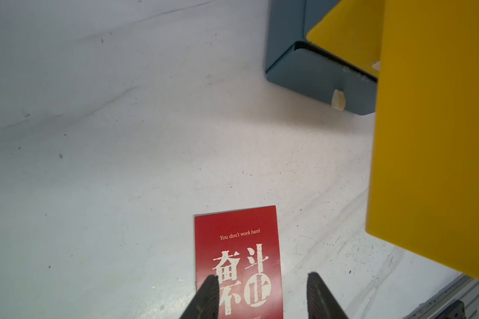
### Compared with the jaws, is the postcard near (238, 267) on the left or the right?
left

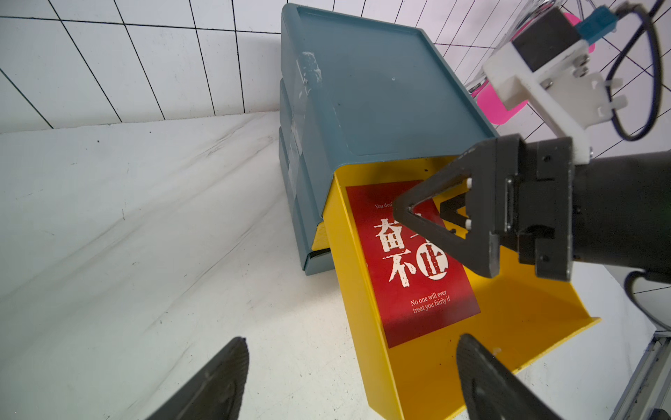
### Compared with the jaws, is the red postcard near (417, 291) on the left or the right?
right

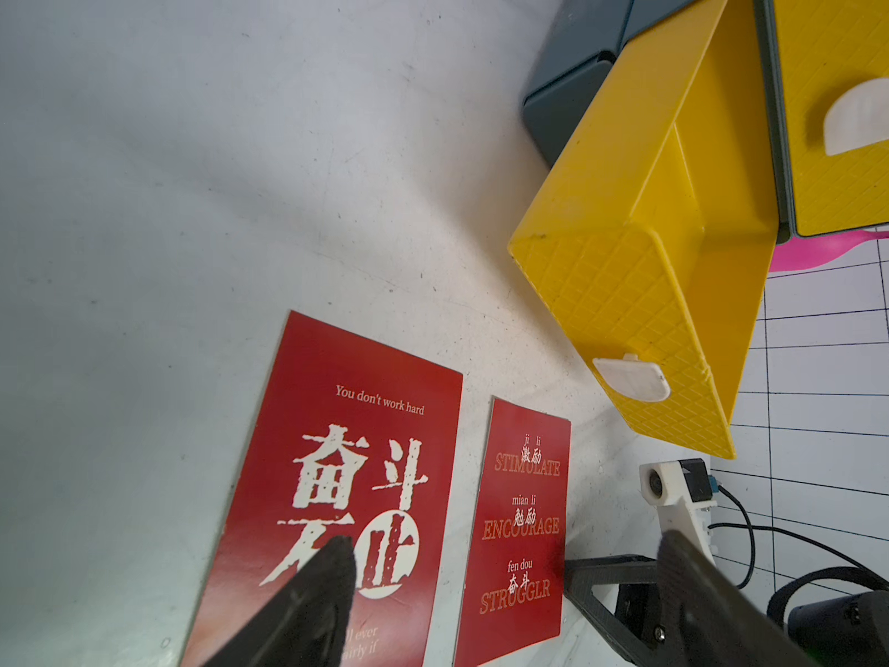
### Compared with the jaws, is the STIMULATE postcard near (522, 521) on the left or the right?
right

